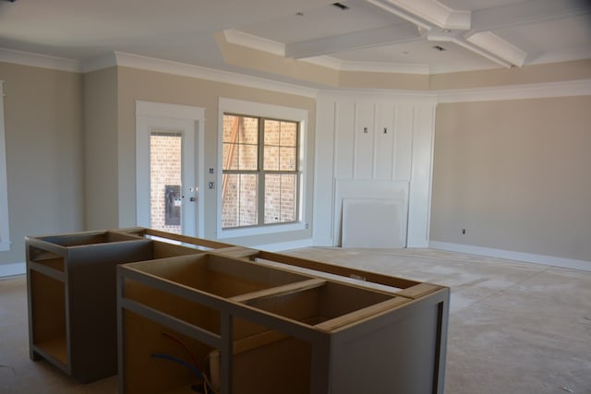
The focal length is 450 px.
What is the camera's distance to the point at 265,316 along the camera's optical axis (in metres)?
1.72

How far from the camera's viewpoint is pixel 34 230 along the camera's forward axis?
5.66 meters

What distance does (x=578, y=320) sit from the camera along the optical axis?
451 cm

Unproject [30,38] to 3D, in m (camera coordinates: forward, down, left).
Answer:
(4.77, -1.67, 2.78)

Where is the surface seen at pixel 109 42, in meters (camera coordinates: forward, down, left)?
(4.96, -1.68, 2.03)

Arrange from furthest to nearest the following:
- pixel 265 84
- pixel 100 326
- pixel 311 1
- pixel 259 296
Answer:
1. pixel 265 84
2. pixel 311 1
3. pixel 100 326
4. pixel 259 296

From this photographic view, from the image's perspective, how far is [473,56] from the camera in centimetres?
688

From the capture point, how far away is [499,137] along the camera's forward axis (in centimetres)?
758

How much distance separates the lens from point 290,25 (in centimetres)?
552

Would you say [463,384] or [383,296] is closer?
[383,296]

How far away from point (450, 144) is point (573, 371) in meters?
5.25

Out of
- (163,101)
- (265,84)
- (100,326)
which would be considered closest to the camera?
(100,326)

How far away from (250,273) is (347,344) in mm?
1061

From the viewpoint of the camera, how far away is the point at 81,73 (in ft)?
19.5

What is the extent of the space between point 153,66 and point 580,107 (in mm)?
6153

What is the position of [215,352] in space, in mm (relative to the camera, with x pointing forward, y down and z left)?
(2387, 820, 419)

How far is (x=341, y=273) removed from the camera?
2.57 metres

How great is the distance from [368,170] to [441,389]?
20.4ft

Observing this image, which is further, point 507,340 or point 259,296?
point 507,340

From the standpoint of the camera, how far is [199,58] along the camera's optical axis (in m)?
5.71

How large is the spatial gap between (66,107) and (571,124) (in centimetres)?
720

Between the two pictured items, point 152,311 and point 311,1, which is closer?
point 152,311

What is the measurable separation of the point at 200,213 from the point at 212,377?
4.17m
